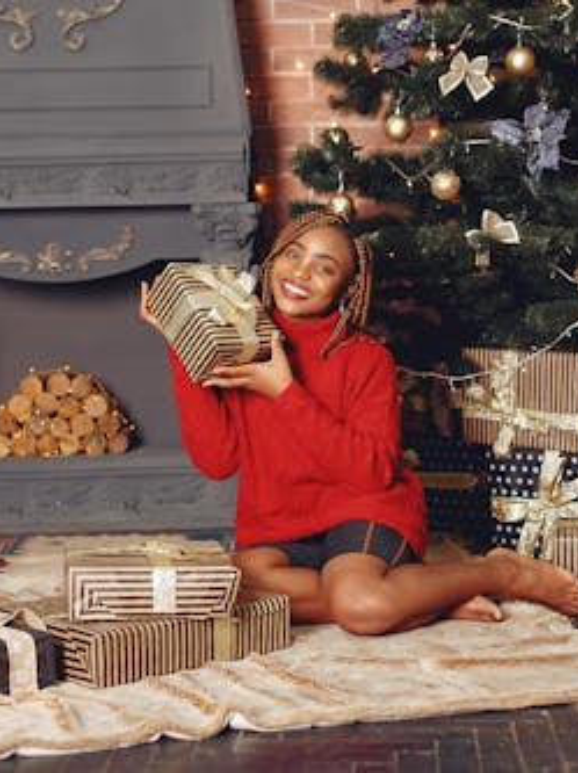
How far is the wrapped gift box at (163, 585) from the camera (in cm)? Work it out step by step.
Opposite edges: (64, 583), (240, 575)
Actual span: about 35.2 cm
Apparent span = sqrt((240 - 64)^2 + (583 - 575)^2) = 176 px
Focal length: about 1580 px
Distance = focal length * actual span / apparent span = 1580 * 35.2 / 176 = 316.0 cm
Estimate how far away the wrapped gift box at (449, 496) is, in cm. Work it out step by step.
Opposite edges: (468, 444), (469, 549)
Actual span: about 31.4 cm
Apparent span = sqrt((469 - 468)^2 + (549 - 444)^2) = 105 px
Distance = focal length * actual span / apparent span = 1580 * 31.4 / 105 = 472.5 cm
